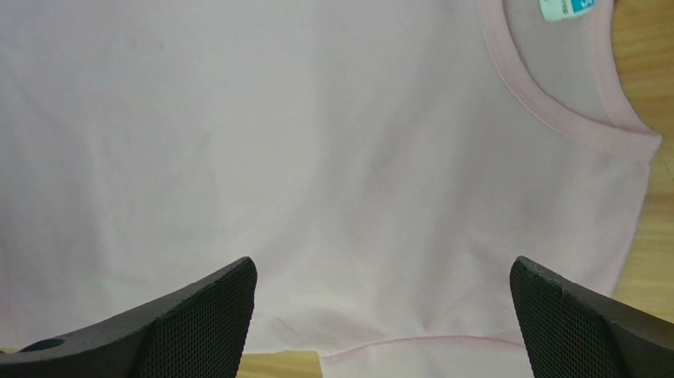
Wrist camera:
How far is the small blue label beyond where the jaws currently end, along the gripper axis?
~6.3 inches
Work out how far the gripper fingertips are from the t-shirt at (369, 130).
~6.2 inches
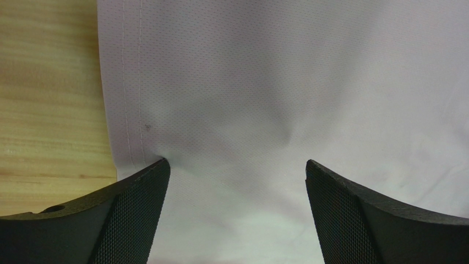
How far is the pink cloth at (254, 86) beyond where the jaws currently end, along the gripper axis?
~1.0 inches
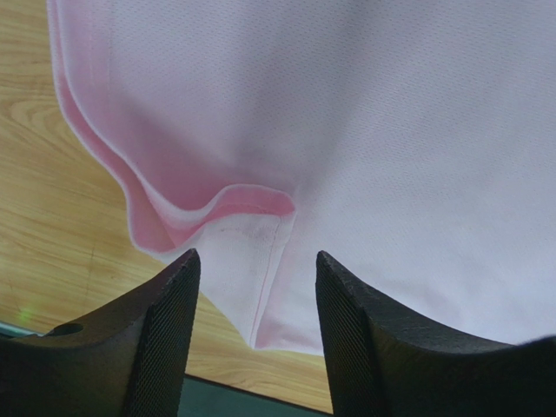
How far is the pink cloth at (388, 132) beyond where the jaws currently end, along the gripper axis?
~1.6 inches
